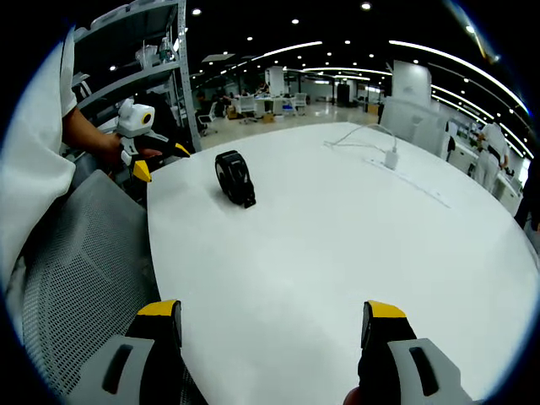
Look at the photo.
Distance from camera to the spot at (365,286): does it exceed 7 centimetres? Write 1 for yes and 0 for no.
1
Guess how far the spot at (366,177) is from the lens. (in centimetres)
37 centimetres or so.
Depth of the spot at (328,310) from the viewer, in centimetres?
Around 16 centimetres.
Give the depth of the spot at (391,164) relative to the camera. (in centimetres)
Somewhere near 41 centimetres.
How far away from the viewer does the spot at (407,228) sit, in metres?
The spot at (407,228) sits about 0.24 metres away.
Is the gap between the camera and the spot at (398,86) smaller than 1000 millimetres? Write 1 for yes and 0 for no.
0
